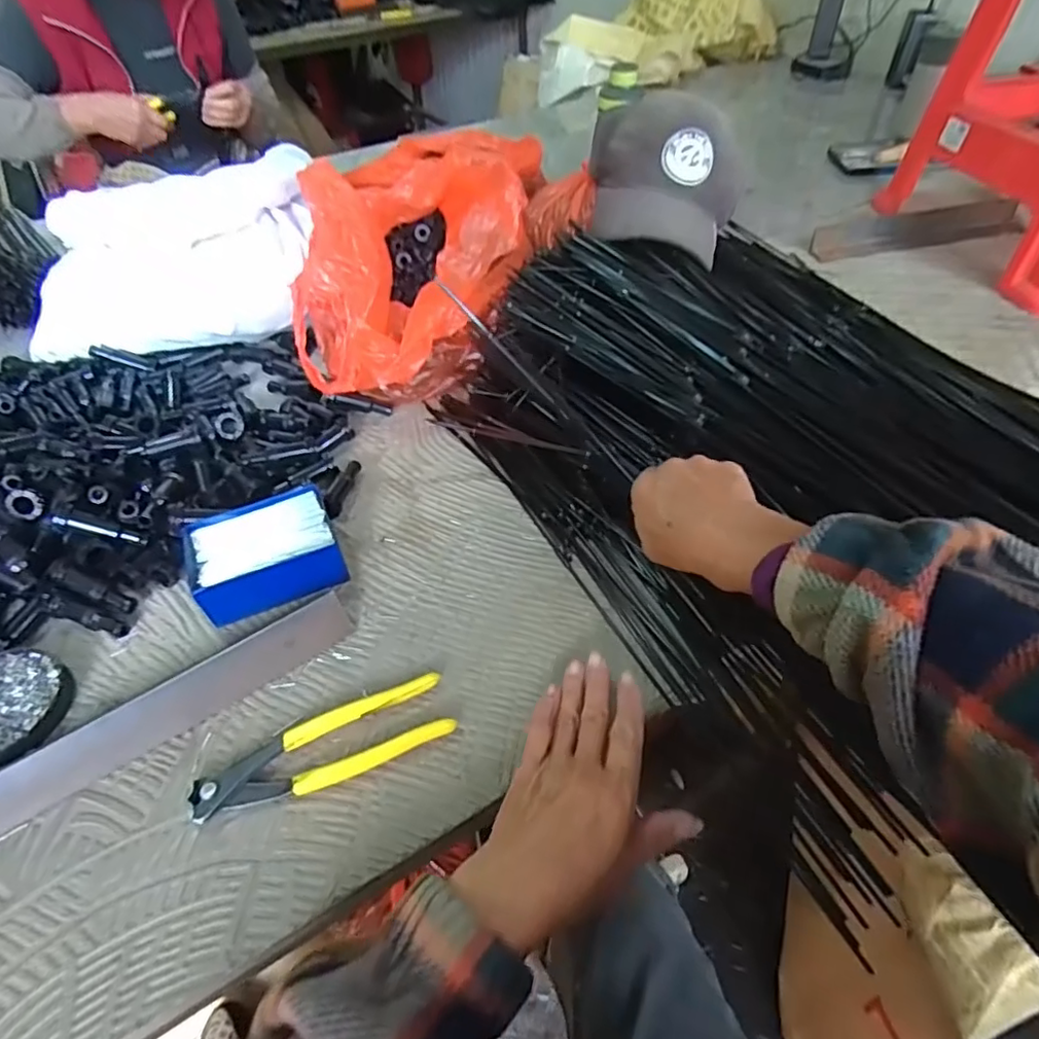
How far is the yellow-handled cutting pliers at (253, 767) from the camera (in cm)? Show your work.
Edges: (194, 822), (453, 719)
True size across the view ≈ 17.9 cm
Apparent size = √((453 − 194)² + (822 − 719)²) = 279 px
Focal length ≈ 610 px
Depth = focal length × true size ÷ apparent size = 610 × 17.9 ÷ 279 = 39.1 cm
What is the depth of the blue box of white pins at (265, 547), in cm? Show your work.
Edges: (186, 583), (333, 533)
True size across the view ≈ 12.4 cm
Apparent size = √((333 − 186)² + (583 − 533)²) = 155 px
Depth = focal length × true size ÷ apparent size = 610 × 12.4 ÷ 155 = 48.8 cm
